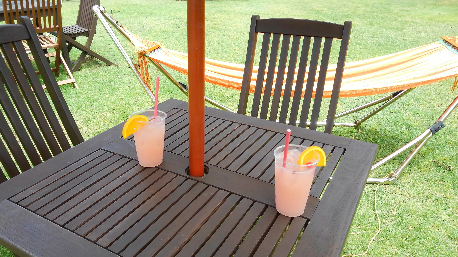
Input: How far should the jaws open to grab the pink drink near (292, 181)?
Output: about 7.5 centimeters
Input: Estimate the pink drinking straw near (156, 97)'s real width, not how big it looks in the image.
Output: about 0.6 centimeters
Input: When you look at this photo, can you tell me which of the two, the pink drinking straw near (156, 97) or the orange slice garnish near (311, 155), is positioned farther away from the camera that took it?
Output: the pink drinking straw
Input: In the real world, how long is the pink drink near (292, 181)?
Output: about 14.2 centimeters
Input: How wide must the gripper open to fit around the orange slice garnish near (311, 155)?
Output: about 5.1 centimeters
Input: The pink drink near (292, 181) from the orange slice garnish near (311, 155), distance?
Output: about 6.2 centimeters
